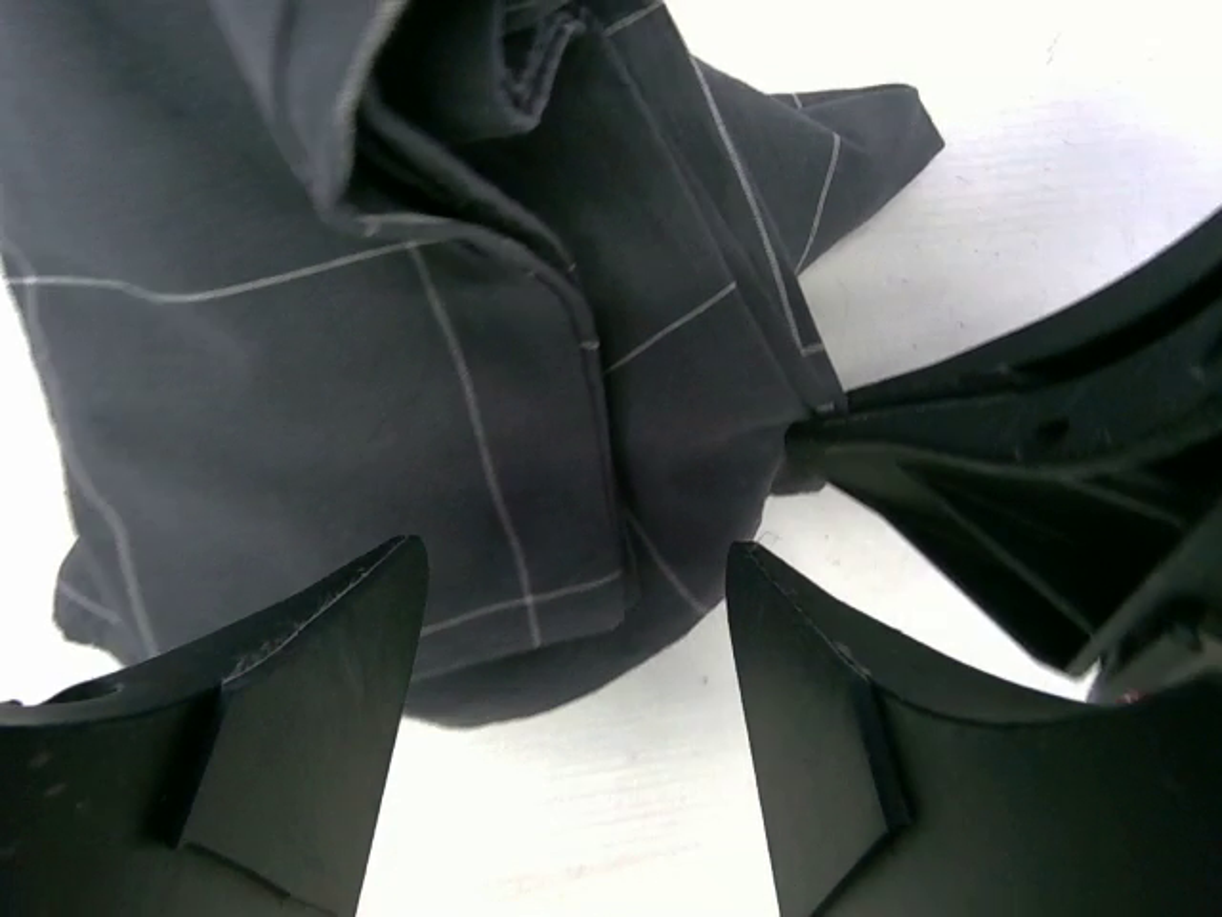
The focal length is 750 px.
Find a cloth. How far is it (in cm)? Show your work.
Location: (371, 272)
Edge pixels: (37, 362), (829, 362)
Apparent size = 829 - 37 = 792 px
Physical size: about 17.1 cm
Distance = focal length * physical size / apparent size = 750 * 17.1 / 792 = 16.2 cm
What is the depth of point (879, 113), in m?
0.216
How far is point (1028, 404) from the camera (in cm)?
12.1
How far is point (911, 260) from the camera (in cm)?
23.2
